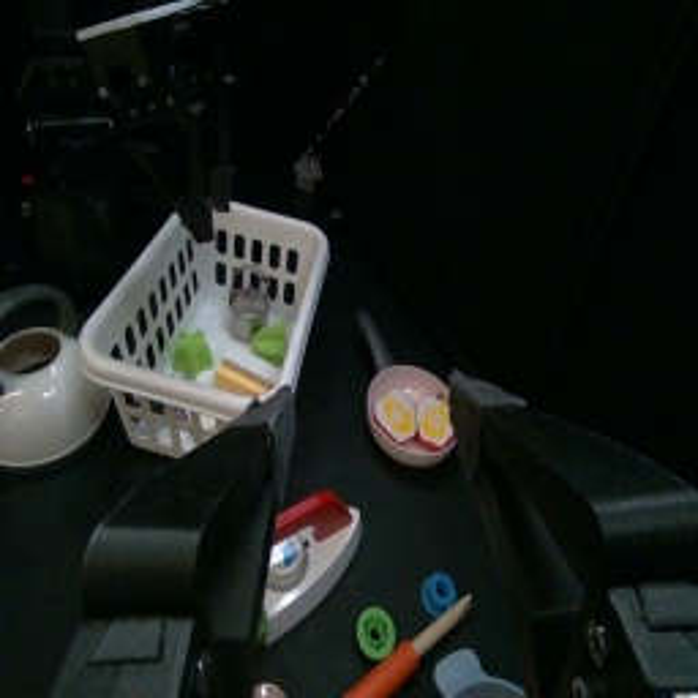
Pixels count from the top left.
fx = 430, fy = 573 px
Operator: In terms of depth, which comes first from the camera: the point at 437,295 or the point at 590,99?
Robot: point at 590,99
Operator: From the point at 421,265, how far is the point at 334,219, in millimetres? Just the number.
Robot: 247
Operator: Checking: how far is the point at 355,317 from the point at 647,483, in millimetres? Just the number.
Robot: 535
Operator: Find the depth of the point at 421,265. Use millimetres. Just the number.
Robot: 662
Operator: Which one's nearer, the point at 205,284 or the point at 647,483?
Robot: point at 647,483
